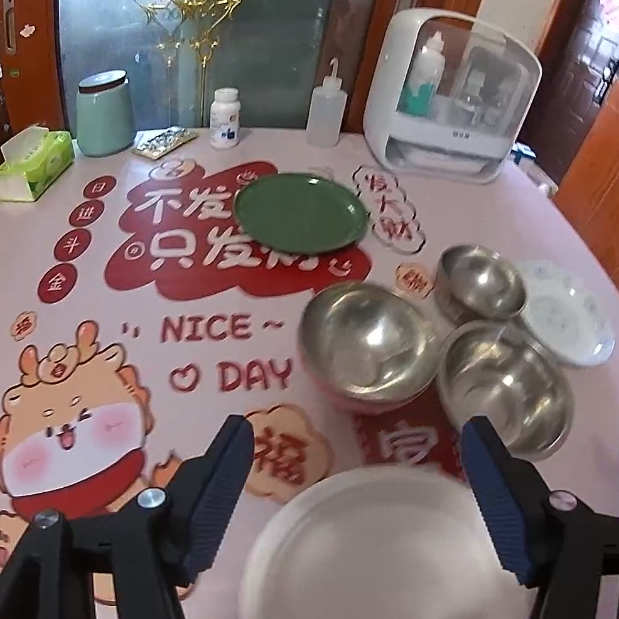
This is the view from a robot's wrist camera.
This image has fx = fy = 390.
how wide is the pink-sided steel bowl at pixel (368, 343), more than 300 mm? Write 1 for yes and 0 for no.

0

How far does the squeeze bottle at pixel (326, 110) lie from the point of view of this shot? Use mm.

About 592 mm

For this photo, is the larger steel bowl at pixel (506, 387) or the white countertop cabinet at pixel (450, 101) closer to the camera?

The larger steel bowl

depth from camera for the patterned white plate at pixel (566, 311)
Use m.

About 0.488 m

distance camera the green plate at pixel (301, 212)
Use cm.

About 50.1 cm

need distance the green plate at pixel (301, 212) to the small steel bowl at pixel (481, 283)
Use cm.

About 25.3 cm

